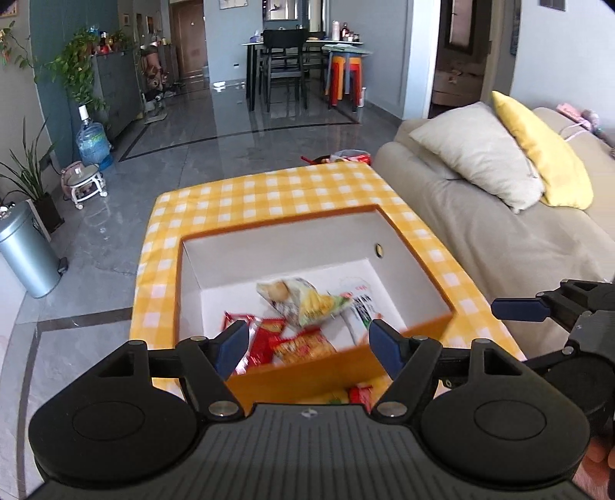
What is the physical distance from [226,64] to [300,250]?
4492 mm

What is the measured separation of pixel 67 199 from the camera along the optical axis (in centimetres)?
143.6

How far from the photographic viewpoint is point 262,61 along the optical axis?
2528 millimetres

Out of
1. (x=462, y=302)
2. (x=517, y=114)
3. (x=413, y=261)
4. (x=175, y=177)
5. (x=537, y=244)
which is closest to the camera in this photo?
(x=413, y=261)

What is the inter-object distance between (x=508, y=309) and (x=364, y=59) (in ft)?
10.025

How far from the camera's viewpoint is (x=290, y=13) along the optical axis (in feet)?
11.298

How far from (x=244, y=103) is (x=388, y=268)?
3.133m

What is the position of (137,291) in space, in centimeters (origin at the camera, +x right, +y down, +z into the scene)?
(-29.2, 5.8, 42.3)

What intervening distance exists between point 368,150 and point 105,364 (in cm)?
199.2

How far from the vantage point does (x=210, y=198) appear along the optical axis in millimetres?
626

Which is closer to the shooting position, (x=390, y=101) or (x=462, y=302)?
(x=462, y=302)

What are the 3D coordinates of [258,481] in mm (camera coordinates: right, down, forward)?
(-9, 40, 39)

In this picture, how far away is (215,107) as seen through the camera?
278.4cm

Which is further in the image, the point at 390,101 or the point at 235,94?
the point at 235,94

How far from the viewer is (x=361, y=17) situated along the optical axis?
213.9cm

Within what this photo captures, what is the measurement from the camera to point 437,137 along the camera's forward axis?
70.8cm

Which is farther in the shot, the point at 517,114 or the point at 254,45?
the point at 254,45

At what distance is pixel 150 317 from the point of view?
38.5cm

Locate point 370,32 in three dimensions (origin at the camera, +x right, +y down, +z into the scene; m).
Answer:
(0.592, -2.176, 2.098)

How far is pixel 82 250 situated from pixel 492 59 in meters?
3.473

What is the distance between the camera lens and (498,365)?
76 millimetres

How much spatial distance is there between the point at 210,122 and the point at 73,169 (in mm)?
1400

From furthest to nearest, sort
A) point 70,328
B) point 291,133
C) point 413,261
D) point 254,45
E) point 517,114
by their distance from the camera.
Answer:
point 254,45 > point 291,133 > point 70,328 > point 517,114 > point 413,261
